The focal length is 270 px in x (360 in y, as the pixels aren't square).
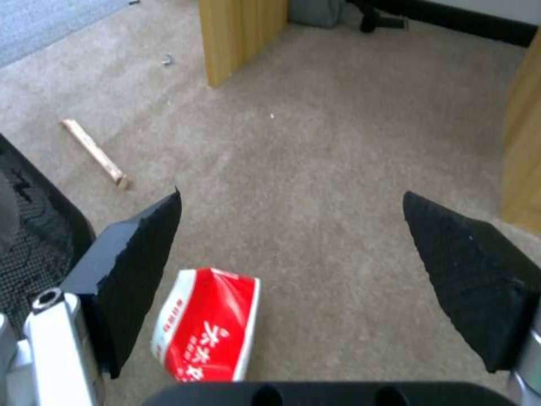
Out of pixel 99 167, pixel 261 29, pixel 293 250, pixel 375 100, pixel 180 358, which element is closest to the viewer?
pixel 180 358

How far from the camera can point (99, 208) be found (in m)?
0.50

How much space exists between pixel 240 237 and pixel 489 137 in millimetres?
578

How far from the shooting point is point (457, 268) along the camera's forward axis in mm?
90

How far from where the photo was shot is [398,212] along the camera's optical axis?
1.609 ft

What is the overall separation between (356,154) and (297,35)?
0.47 meters

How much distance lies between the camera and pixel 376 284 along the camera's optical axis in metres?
0.42

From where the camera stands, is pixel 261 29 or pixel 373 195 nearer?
pixel 373 195

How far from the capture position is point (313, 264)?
0.44 metres

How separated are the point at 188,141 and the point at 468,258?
0.59 meters

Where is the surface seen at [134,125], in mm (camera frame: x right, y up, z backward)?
(-321, 135, -634)

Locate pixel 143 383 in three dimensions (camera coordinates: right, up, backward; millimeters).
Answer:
(-164, -176, -348)

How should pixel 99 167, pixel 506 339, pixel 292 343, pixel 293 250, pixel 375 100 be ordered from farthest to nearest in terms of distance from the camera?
pixel 375 100 > pixel 99 167 > pixel 293 250 > pixel 292 343 > pixel 506 339

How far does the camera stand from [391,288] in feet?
1.36

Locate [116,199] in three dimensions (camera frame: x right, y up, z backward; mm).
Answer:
(-293, 3, -512)

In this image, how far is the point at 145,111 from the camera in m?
0.66

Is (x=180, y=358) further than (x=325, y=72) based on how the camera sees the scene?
No

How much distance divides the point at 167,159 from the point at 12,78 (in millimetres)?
558

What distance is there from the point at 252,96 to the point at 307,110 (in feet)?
0.47

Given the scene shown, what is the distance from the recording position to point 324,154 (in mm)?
577

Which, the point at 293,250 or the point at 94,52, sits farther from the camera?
the point at 94,52

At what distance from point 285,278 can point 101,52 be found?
804mm

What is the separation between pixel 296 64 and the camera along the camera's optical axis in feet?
2.58
